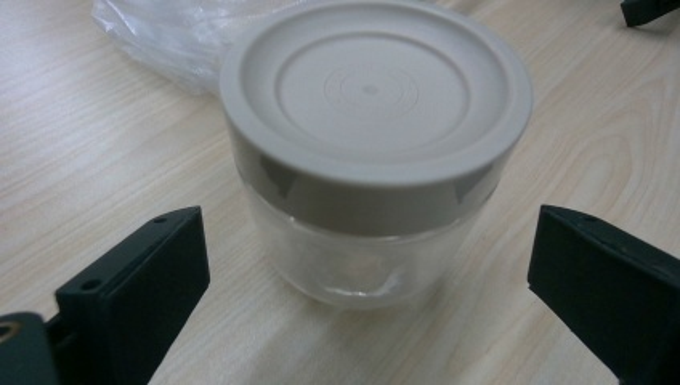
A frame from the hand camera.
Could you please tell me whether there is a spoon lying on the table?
No, there isn't.
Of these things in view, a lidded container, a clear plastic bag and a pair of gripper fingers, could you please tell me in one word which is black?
Fingers
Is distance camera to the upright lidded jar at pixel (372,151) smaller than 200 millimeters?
yep
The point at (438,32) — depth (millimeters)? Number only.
110
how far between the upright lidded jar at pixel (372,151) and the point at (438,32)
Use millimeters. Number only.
53
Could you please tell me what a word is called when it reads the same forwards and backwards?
A word that reads the same in both directions is called a palindrome.
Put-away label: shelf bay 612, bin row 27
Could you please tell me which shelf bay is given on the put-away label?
The label gives shelf bay 612.
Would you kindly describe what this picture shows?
A clear container with a pale grey lid stands on a light wood-grain table between two black gripper fingers, with crumpled clear plastic behind it.
